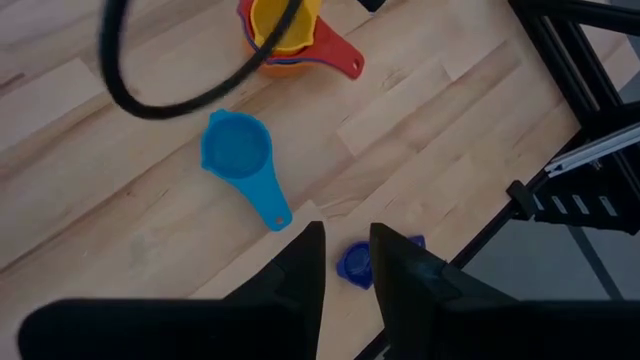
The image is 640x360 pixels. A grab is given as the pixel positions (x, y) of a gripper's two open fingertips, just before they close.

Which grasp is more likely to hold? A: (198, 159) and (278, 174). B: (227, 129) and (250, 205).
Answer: A

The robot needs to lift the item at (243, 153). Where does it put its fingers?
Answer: [[228, 195], [280, 142]]

